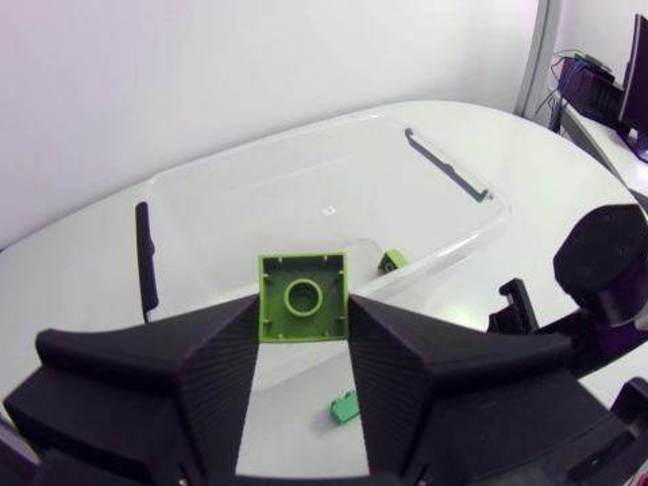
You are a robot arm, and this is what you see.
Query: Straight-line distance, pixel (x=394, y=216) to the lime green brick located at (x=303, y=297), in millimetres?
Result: 303 millimetres
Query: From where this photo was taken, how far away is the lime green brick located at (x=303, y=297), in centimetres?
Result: 10.9 centimetres
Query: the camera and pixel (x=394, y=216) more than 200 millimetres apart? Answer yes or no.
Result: yes
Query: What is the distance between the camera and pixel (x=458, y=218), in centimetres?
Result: 28.6 centimetres
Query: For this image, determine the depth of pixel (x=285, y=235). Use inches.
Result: 14.0 inches
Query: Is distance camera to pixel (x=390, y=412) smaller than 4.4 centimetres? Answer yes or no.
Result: no
